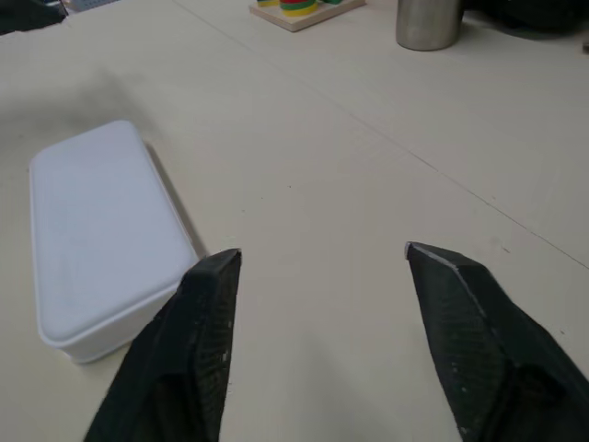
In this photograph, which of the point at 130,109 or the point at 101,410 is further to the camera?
the point at 130,109

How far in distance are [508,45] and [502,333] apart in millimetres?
428

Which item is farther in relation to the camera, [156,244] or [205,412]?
[156,244]

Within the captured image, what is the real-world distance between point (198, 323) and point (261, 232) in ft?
0.580

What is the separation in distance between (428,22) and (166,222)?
34.0 cm

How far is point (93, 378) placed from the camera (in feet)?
0.616

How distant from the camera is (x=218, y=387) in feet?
0.231

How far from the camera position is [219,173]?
0.938 ft

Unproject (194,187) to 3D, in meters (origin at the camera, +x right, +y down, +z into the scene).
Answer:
(-0.073, -0.026, 0.279)

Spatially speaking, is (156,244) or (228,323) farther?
(156,244)

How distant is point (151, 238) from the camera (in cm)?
21.8

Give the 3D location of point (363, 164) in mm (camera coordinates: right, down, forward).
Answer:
(56, -43, 278)

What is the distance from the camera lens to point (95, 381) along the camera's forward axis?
0.186 meters

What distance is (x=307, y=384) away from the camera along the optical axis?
148mm

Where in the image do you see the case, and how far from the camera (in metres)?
(102,235), 0.225 metres

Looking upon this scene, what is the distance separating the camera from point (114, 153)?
0.928 ft

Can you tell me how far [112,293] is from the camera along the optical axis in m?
0.193

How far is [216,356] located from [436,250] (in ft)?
0.193
